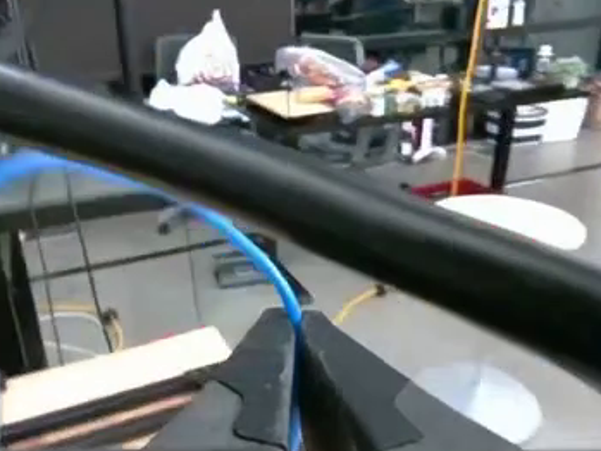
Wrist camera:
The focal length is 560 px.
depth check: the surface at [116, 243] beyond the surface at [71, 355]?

Yes.

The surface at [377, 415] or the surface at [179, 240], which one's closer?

The surface at [377, 415].

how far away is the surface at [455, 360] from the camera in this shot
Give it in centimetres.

208 centimeters.

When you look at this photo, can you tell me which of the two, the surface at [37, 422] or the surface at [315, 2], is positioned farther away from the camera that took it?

The surface at [315, 2].

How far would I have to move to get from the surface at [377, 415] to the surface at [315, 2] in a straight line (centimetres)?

400 centimeters.

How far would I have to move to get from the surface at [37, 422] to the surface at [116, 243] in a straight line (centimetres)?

236 centimeters.

